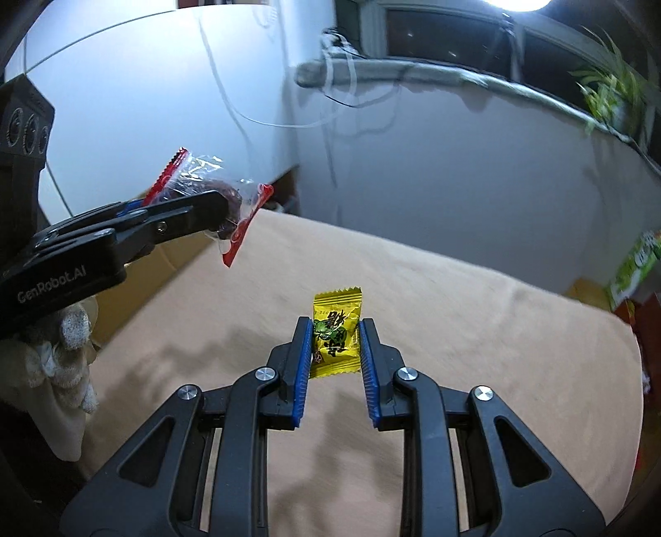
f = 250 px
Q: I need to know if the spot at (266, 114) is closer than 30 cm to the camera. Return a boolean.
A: False
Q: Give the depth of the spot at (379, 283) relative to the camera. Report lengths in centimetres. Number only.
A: 25.2
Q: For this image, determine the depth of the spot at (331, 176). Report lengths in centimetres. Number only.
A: 74.8
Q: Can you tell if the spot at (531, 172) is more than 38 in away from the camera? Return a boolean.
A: False
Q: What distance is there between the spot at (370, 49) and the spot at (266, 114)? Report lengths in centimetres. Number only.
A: 86.4
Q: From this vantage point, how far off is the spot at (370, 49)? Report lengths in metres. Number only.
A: 0.948
